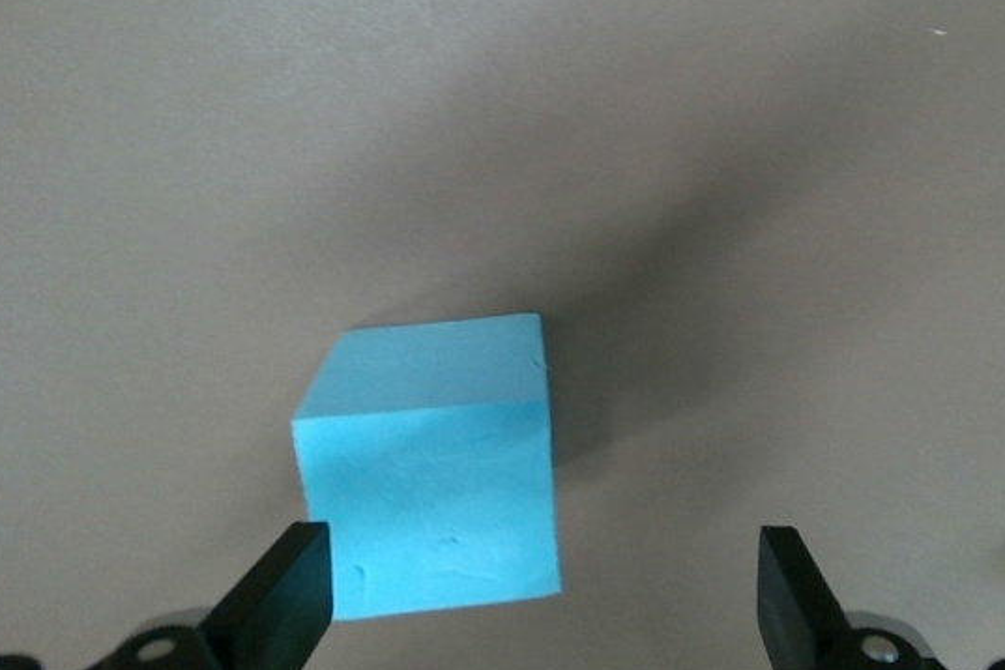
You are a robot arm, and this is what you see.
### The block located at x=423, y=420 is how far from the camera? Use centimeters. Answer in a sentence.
Along the camera's viewing axis, the block located at x=423, y=420 is 17.3 centimeters out.

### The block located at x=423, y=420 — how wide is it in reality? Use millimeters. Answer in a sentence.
The true width of the block located at x=423, y=420 is 60 millimeters.

